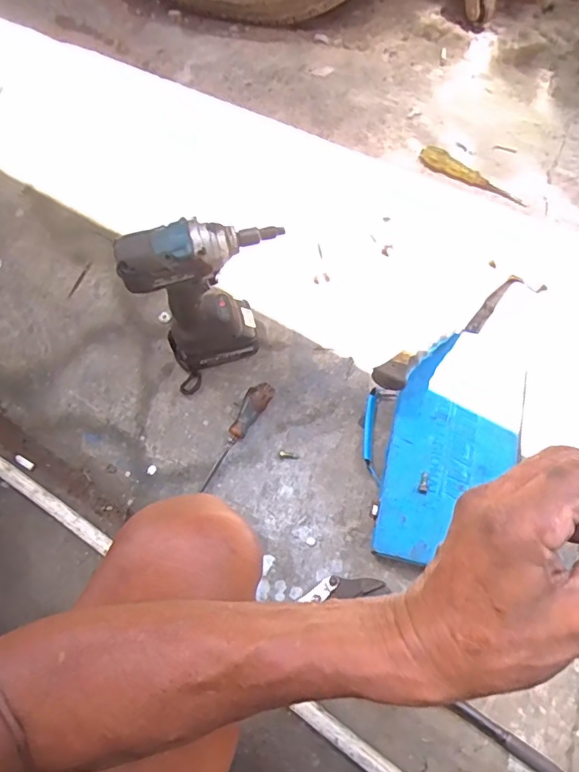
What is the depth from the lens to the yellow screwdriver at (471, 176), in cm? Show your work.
Edge pixels: (420, 152), (526, 205)
True span parallel to the image plane: about 19.6 cm
Span in pixels = sqrt((526 - 420)^2 + (205 - 152)^2) = 119 px
Focal length: about 510 px
Distance from the camera = focal length * true span / span in pixels = 510 * 19.6 / 119 = 84.0 cm
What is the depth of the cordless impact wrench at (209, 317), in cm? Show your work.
Edge pixels: (192, 218), (192, 394)
True span parallel to the image plane: about 22.1 cm
Span in pixels = 394 - 218 = 176 px
Distance from the camera = focal length * true span / span in pixels = 510 * 22.1 / 176 = 64.0 cm
